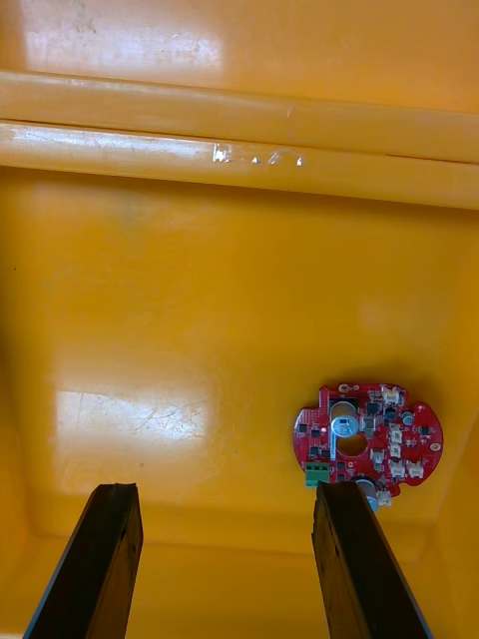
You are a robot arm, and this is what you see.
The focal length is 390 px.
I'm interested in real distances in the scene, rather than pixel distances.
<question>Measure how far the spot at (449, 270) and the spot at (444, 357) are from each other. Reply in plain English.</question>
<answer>2 inches or so.</answer>
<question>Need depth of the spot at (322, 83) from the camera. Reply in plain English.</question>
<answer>The spot at (322, 83) sits about 7 inches away.</answer>
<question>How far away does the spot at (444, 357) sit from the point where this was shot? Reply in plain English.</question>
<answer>It's roughly 9 inches from the lens.</answer>
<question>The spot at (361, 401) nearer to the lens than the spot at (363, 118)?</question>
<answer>No.</answer>
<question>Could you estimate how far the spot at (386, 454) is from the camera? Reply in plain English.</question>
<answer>Maybe 10 inches.</answer>
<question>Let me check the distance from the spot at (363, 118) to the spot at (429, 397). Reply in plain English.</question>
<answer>Approximately 7 inches.</answer>
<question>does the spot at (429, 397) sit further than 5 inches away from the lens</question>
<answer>Yes.</answer>
